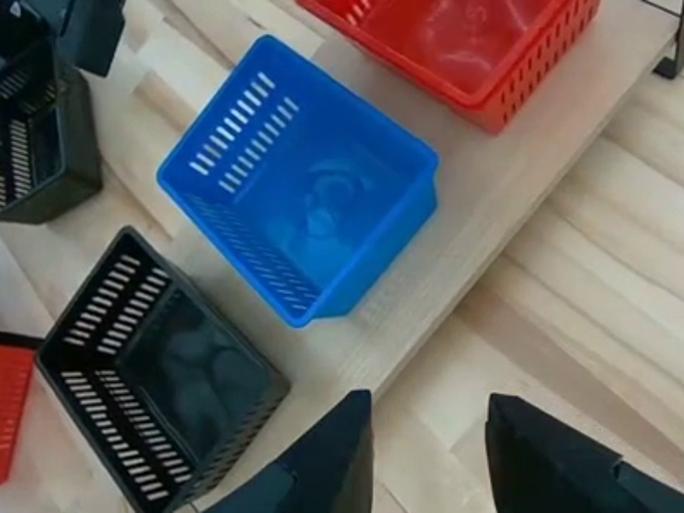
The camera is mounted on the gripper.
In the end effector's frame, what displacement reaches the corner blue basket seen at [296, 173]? 6.9 centimetres to the left, 1.4 centimetres up, 29.1 centimetres forward
